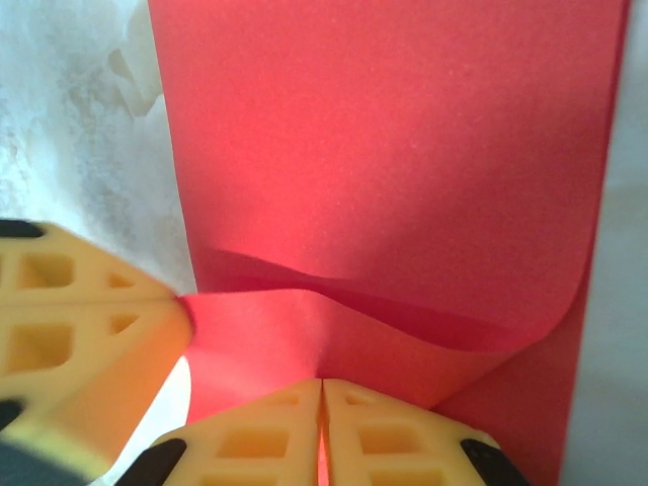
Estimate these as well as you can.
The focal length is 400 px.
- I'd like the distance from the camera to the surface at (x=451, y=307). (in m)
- About 0.067 m.
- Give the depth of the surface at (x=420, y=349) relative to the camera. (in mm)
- About 72 mm.
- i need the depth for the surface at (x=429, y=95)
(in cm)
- About 6.0 cm.
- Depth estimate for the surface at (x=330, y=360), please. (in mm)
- About 87 mm.
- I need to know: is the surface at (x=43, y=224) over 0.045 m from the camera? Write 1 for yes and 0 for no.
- 1
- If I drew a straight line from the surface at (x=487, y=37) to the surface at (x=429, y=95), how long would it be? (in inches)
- About 0.4 in.
